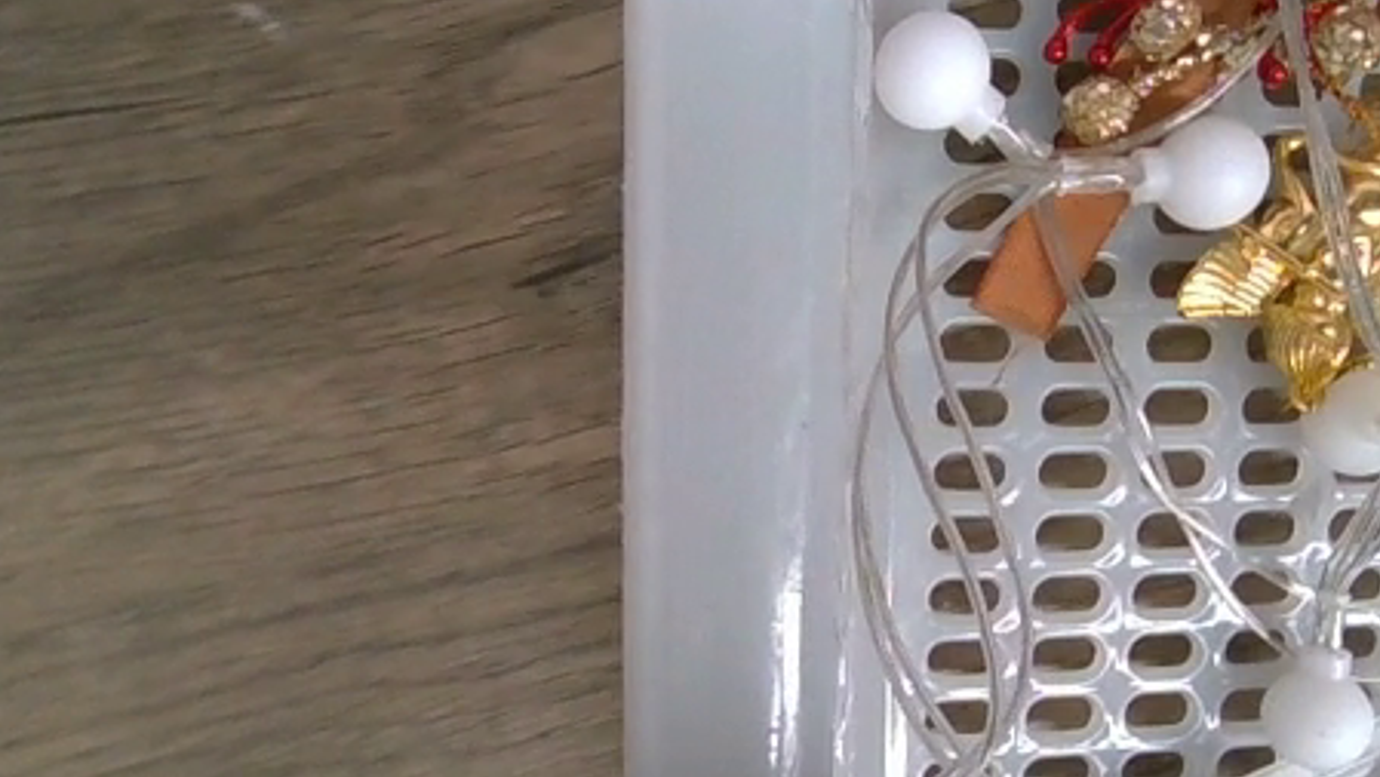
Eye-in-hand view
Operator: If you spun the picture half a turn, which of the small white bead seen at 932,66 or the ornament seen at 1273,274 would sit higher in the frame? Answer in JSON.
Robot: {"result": "the ornament"}
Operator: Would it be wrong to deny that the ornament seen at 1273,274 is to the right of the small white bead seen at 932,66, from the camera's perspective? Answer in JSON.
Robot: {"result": "yes"}
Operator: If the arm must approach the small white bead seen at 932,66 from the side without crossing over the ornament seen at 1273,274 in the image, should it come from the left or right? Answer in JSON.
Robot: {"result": "left"}
